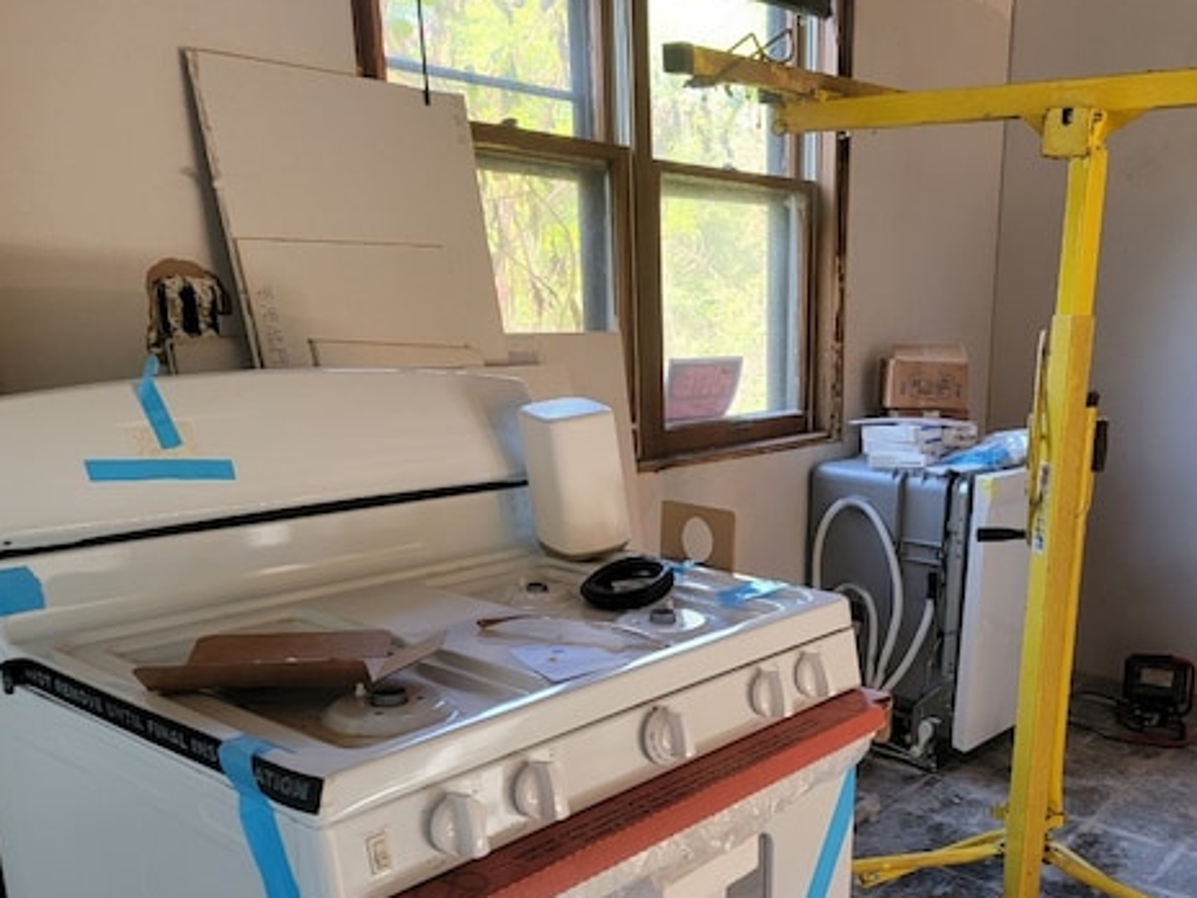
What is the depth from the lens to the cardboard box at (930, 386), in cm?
382.4
